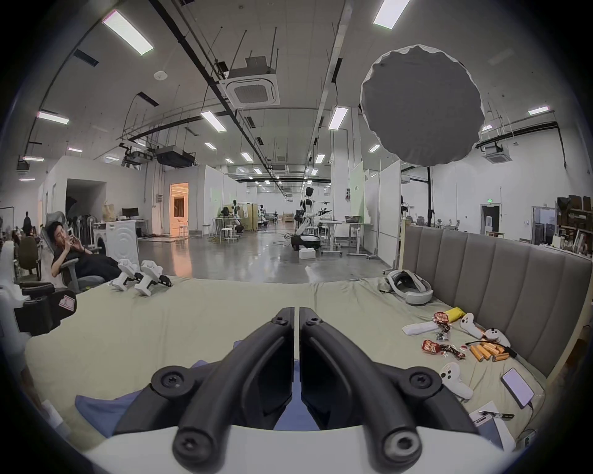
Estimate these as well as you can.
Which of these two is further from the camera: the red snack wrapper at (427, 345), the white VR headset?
the white VR headset

